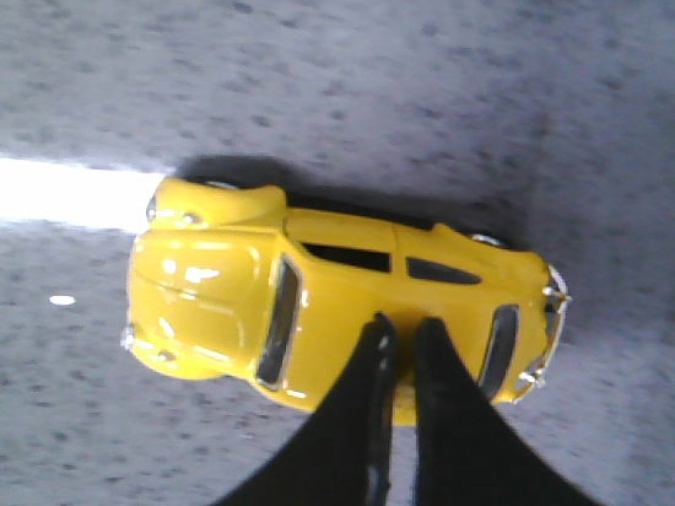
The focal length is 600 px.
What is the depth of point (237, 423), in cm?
16.5
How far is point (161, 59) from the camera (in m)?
0.142
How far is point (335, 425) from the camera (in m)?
0.078
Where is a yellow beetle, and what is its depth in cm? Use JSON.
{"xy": [258, 290], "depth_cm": 12.4}
